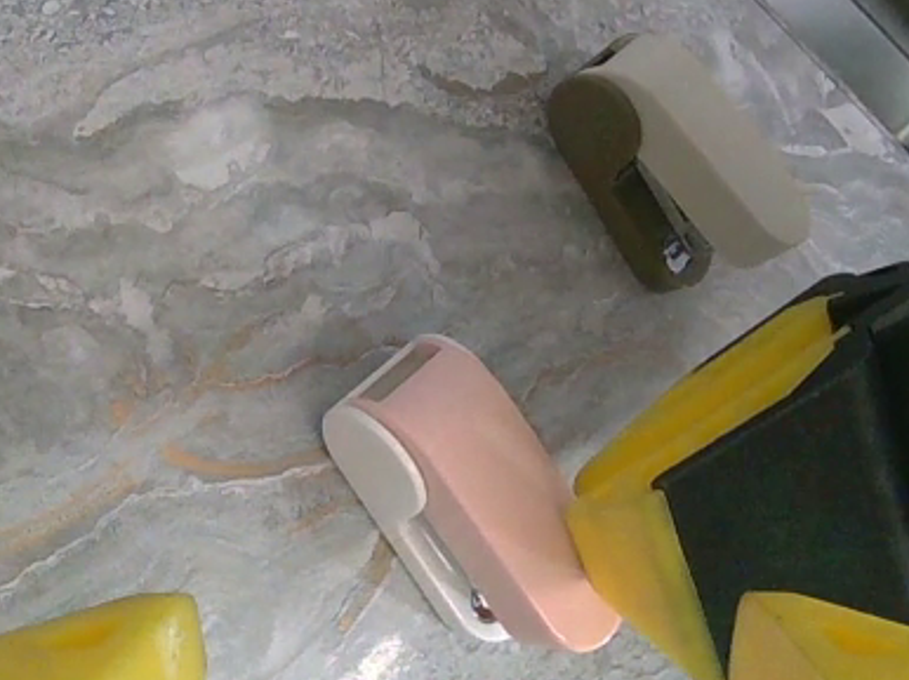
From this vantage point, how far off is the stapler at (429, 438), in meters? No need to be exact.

Roughly 0.17 meters.

